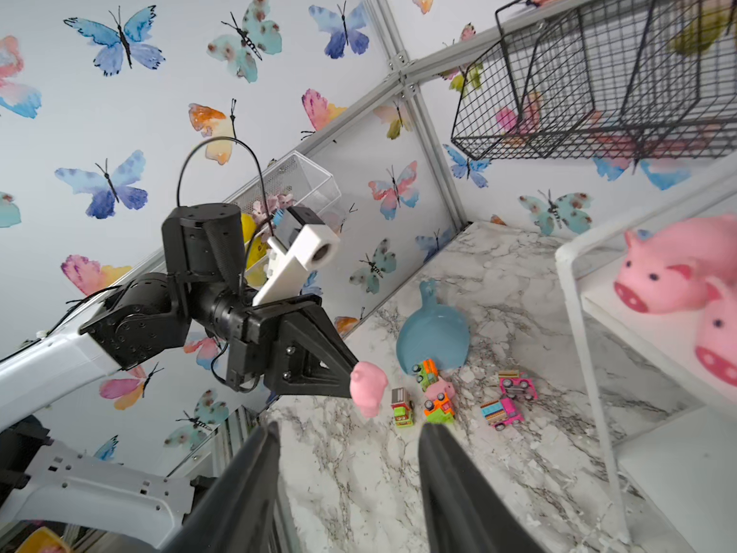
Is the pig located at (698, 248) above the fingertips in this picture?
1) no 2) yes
2
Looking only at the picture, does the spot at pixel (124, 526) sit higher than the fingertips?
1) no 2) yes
1
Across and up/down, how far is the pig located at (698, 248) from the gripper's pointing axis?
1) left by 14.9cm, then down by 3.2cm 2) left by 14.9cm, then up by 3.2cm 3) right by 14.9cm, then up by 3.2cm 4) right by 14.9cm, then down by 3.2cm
3
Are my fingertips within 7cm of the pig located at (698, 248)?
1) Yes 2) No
2
